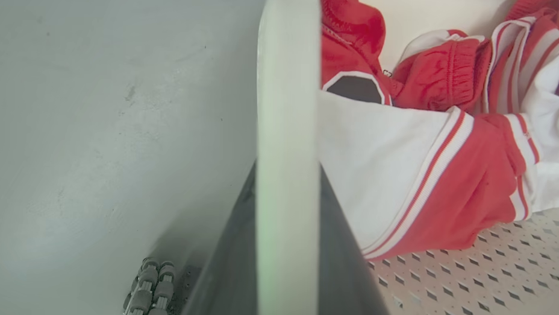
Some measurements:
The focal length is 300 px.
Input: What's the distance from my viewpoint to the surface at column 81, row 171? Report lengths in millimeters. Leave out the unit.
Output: 217
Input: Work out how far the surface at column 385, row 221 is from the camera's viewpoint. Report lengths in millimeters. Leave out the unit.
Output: 193
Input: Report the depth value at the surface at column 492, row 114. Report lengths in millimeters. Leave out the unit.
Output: 204
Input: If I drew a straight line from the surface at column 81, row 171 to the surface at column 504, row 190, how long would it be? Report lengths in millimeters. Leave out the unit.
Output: 313
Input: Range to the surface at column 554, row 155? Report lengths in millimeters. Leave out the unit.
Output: 226
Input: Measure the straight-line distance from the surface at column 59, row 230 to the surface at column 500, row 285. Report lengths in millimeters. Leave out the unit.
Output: 325
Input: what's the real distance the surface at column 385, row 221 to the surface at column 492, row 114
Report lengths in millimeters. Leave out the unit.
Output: 113
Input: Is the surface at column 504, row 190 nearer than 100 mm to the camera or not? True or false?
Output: False.
